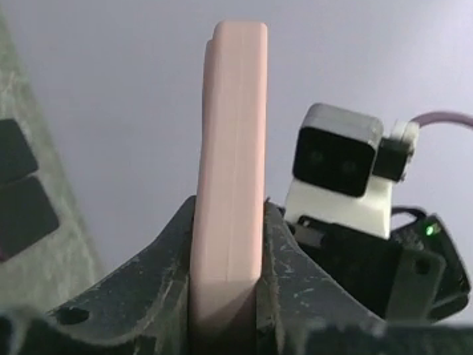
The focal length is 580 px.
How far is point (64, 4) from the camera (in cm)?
85.1
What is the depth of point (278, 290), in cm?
8.7
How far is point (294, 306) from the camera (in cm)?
8.0
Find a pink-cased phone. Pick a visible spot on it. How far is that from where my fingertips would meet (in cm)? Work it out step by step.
Where the fingertips would meet: pixel (235, 210), depth ≈ 14.9 cm
Pink-cased phone: pixel (234, 83), depth ≈ 11.9 cm
Forward = object depth - fingertip depth = 11.9 - 14.9 = -3.0 cm
Right of the fingertips ≈ 0.1 cm
Down from the fingertips ≈ -3.0 cm
Total distance = sqrt(forward^2 + right^2 + down^2) = sqrt((-3.0)^2 + 0.1^2 + (-3.0)^2) = 4.2 cm
